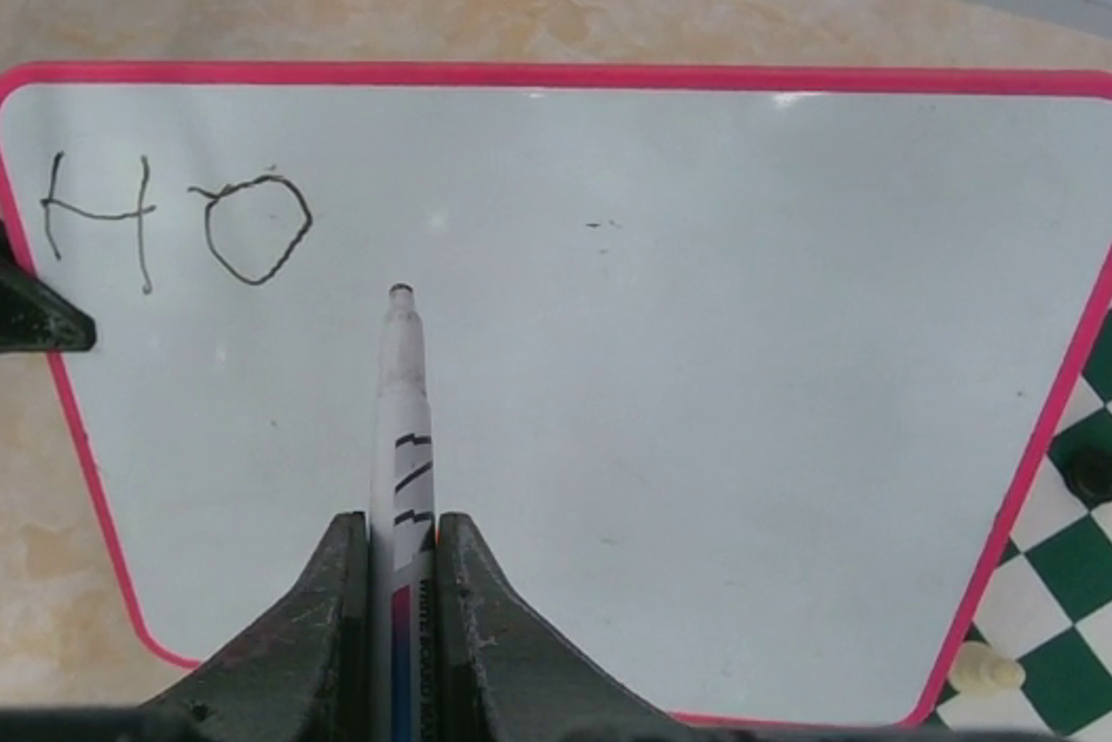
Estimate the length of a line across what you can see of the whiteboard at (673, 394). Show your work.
Real size ≈ 35.0 cm
Edges: (61, 387), (1063, 399)
Size in the image = √((1063 − 61)² + (399 − 387)²) = 1002 px
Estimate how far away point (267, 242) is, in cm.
29.9
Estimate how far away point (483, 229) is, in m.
0.286
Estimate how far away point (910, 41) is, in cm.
48.2
